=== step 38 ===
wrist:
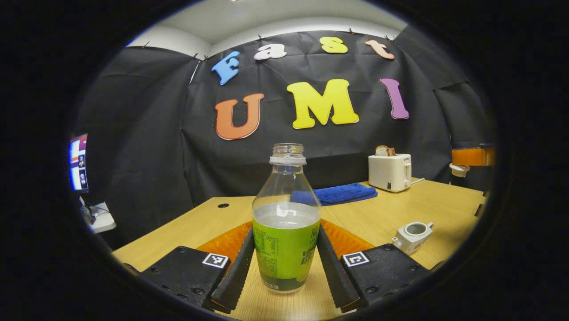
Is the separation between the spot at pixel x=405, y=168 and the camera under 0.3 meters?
No.
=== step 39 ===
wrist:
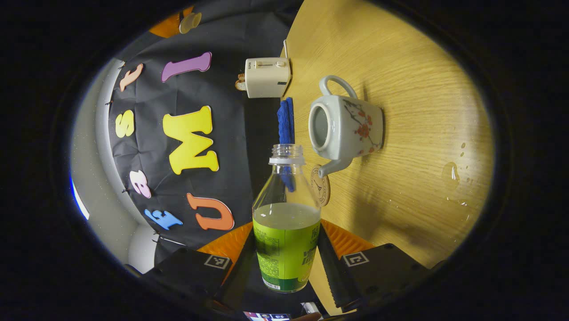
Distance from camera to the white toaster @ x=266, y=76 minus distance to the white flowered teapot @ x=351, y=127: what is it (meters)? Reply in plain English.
Roughly 0.262 meters farther from the camera.
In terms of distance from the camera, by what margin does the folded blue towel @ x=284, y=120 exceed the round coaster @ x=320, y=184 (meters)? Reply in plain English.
I'd say 0.173 meters.
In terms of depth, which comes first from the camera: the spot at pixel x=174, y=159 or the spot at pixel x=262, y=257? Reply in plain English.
It looks like the spot at pixel x=262, y=257 is nearer.
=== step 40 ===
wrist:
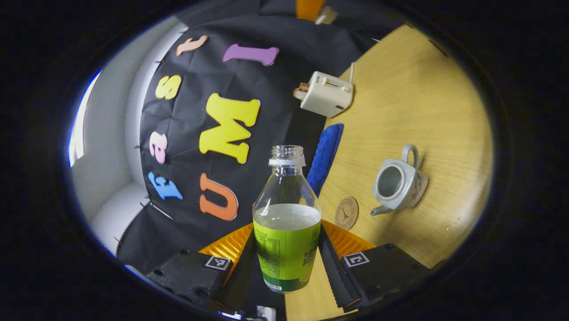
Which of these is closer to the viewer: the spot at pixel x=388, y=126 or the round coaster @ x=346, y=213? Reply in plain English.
Looks like the spot at pixel x=388, y=126.
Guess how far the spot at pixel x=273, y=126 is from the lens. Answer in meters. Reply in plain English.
The camera is 0.598 meters from the spot at pixel x=273, y=126.
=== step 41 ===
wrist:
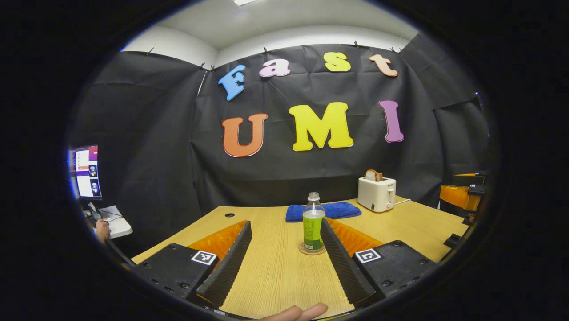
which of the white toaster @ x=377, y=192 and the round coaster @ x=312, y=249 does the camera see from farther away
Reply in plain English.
That's the white toaster.
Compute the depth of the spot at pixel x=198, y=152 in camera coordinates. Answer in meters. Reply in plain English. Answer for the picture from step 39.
Roughly 0.573 meters.
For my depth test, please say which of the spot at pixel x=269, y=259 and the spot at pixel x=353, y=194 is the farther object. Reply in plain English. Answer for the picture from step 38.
That's the spot at pixel x=353, y=194.
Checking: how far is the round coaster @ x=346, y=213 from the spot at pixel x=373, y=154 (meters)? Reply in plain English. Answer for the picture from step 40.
Somewhere around 0.142 meters.
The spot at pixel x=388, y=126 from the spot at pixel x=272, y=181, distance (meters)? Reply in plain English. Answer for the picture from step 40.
Approximately 0.236 meters.
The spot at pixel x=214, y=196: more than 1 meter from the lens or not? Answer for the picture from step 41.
No.
